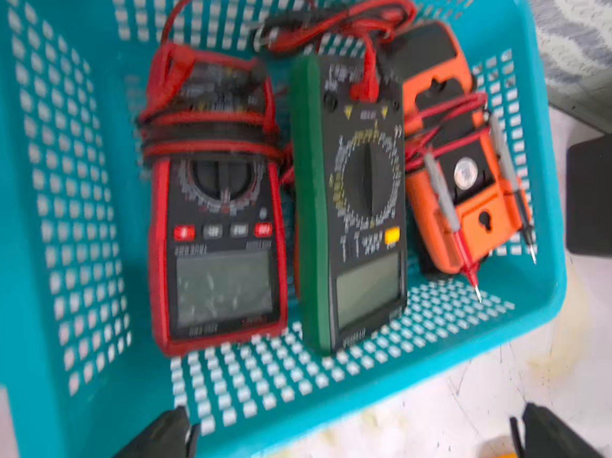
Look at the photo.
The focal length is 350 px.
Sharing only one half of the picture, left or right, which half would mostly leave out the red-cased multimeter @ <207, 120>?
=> Right.
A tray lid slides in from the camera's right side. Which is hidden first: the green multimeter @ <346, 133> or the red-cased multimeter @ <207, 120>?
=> The green multimeter.
